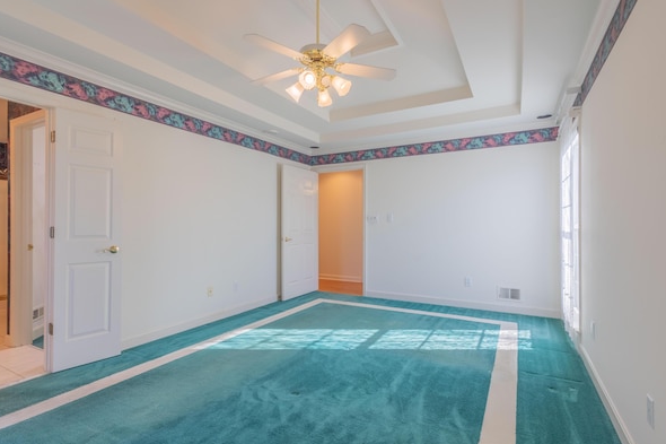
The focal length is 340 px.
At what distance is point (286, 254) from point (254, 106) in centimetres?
224

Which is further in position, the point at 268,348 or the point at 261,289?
the point at 261,289

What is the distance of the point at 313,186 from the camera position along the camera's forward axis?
231 inches

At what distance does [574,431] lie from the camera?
194cm

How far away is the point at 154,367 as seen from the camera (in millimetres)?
2836

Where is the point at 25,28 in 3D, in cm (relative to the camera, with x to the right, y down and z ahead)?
(-203, -128, 227)

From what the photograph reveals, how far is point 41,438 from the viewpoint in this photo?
6.32ft

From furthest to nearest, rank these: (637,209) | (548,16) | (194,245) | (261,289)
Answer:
(261,289) > (194,245) > (548,16) > (637,209)

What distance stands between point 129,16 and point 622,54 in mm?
3112

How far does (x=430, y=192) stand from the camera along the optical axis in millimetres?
5007

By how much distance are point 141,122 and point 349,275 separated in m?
4.86

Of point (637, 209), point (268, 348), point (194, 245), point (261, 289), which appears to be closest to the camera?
point (637, 209)

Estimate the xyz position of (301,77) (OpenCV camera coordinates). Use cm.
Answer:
(-22, -103, 241)

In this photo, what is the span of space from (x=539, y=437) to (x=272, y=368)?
1.91 metres

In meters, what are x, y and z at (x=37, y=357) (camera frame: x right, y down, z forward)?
(-2.64, 1.21, 3.06)

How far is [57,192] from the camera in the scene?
2733 mm

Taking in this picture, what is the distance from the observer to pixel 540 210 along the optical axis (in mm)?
4297

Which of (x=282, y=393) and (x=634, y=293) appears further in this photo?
(x=282, y=393)

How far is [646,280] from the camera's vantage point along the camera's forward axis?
1.54 meters

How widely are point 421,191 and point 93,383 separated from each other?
437cm

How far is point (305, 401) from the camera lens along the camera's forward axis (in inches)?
90.4

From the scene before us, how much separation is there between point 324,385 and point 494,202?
3.42 meters

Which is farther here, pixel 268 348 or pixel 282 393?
pixel 268 348
